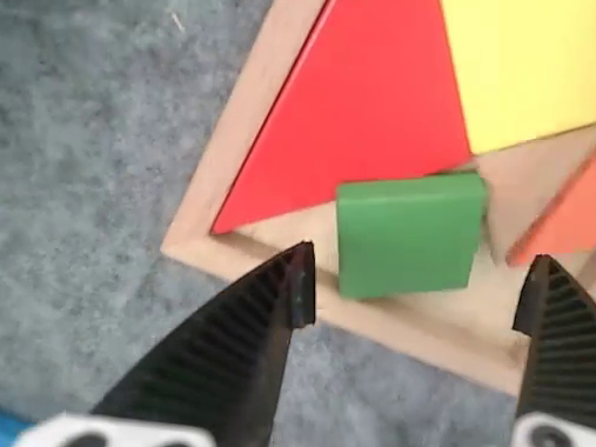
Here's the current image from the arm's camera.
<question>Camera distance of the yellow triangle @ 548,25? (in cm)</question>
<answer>12.0 cm</answer>
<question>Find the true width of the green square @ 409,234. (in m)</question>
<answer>0.037 m</answer>
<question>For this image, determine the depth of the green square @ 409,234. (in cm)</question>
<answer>13.7 cm</answer>
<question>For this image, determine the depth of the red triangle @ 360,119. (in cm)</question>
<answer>12.8 cm</answer>
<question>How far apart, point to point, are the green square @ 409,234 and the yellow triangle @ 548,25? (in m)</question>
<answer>0.060 m</answer>
